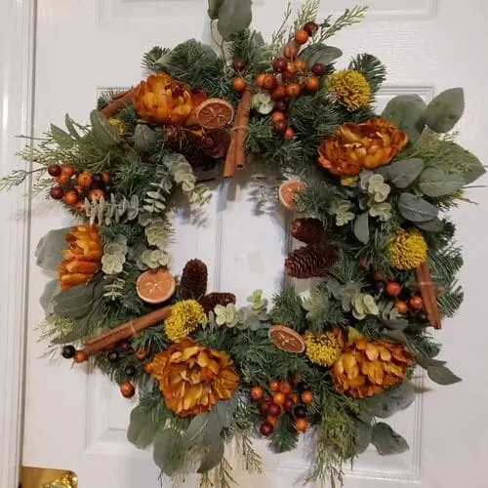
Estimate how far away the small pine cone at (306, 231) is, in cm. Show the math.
Edges: (290, 233), (327, 233)
Actual span ≈ 6.9 cm
Span in the image = 327 - 290 = 37 px
Focal length ≈ 480 px
Depth = focal length * actual span / span in the image = 480 * 6.9 / 37 = 89.5 cm
